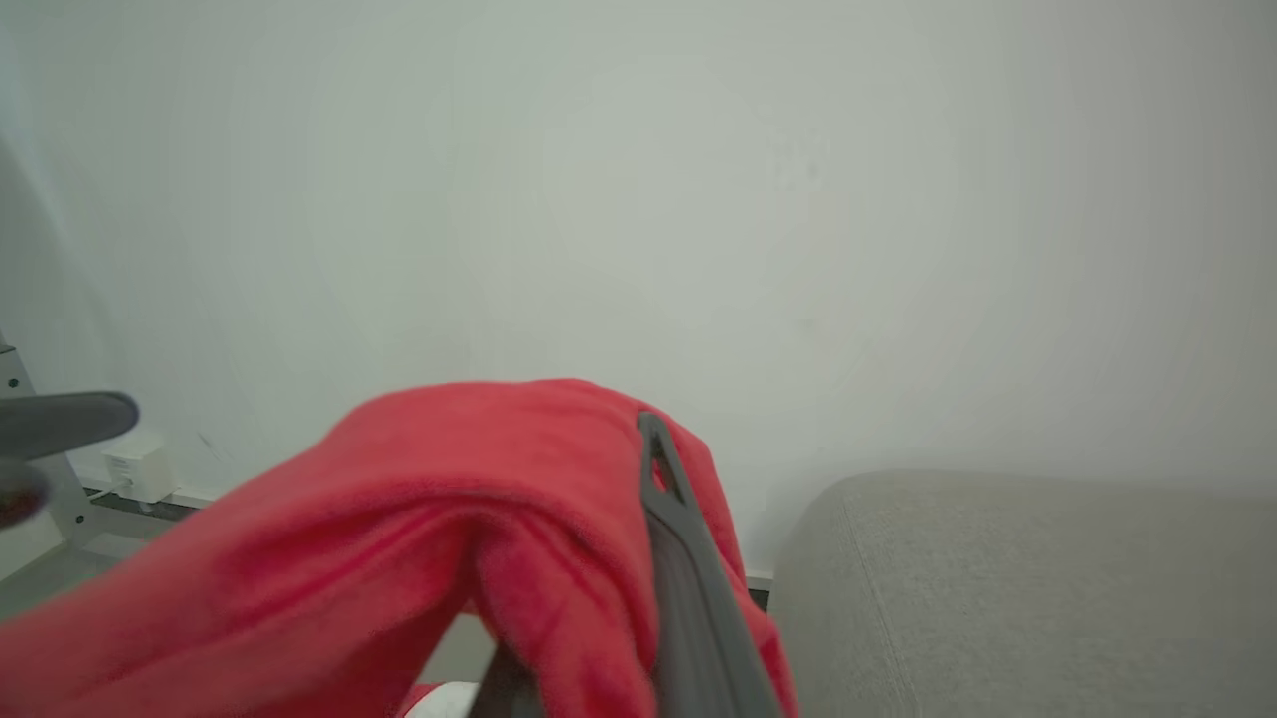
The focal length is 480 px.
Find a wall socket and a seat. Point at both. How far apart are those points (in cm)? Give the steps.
Wall socket: at (141, 463), depth ≈ 76.0 cm
Seat: at (998, 588), depth ≈ 30.6 cm
Difference across the image ≈ 105.3 cm
Depth difference = 76.0 - 30.6 = 45.4 cm
Distance = √(difference across the image² + depth difference²) = √(105.3² + 45.4²) = 114.7 cm
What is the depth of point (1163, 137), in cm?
41.7
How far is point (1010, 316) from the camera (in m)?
0.506
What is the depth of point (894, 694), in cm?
27.7
